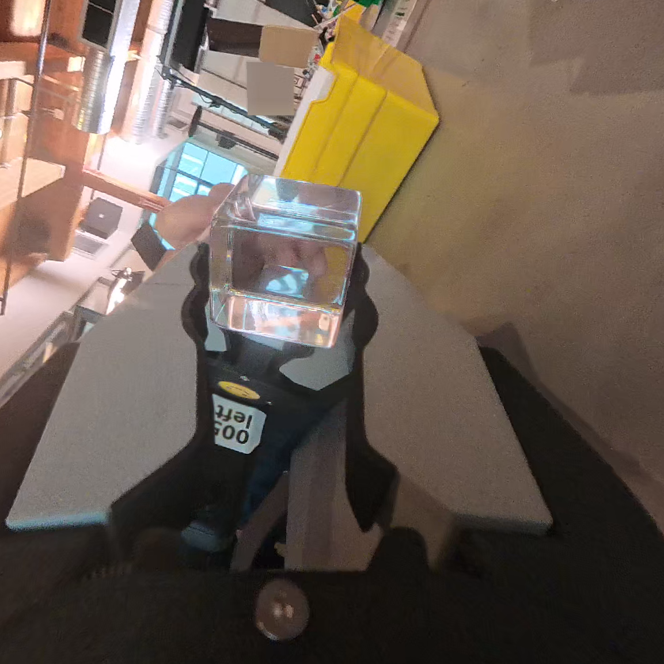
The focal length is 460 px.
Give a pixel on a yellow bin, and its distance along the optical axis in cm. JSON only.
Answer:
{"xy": [368, 121], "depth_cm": 36.5}

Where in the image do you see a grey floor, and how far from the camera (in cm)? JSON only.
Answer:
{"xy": [625, 156], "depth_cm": 17.5}

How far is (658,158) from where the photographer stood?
161 millimetres

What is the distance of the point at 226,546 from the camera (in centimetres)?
23.7

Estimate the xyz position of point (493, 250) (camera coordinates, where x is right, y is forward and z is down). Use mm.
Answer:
(77, 234, -42)

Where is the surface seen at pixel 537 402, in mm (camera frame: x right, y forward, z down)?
(35, 87, 11)

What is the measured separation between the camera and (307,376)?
0.732 ft

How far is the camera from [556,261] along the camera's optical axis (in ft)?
0.624

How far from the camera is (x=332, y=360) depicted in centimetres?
20.0

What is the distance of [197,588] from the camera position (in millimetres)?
53

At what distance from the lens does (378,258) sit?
0.124 m

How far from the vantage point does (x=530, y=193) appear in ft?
0.730

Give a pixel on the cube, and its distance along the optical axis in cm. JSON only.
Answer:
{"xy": [284, 258], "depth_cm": 12.6}
